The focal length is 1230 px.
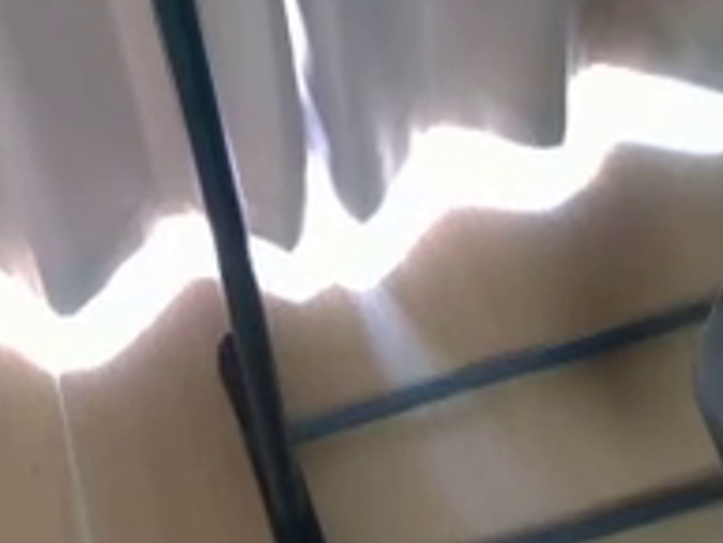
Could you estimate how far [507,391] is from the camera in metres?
1.025

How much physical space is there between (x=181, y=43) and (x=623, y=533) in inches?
22.27

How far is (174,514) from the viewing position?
0.978m

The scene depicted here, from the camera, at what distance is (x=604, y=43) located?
1101 millimetres

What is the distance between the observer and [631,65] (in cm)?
112.8

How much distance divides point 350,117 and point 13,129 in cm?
28.0

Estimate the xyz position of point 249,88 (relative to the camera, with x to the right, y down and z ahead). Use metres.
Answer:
(-0.096, -0.148, 0.992)

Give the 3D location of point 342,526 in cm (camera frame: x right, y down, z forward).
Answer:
(-1.8, 20.3, 96.0)

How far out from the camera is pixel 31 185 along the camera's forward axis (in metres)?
1.004

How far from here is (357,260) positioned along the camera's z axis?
1.124 meters

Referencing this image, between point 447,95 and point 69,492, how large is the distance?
472 mm

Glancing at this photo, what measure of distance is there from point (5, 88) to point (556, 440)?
0.520 meters

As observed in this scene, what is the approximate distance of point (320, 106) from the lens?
1022mm

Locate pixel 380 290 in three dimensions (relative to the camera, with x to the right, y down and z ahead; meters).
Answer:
(0.011, 0.018, 1.106)

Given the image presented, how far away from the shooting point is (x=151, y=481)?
3.299 ft

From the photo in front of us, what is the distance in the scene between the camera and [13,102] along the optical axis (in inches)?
37.05
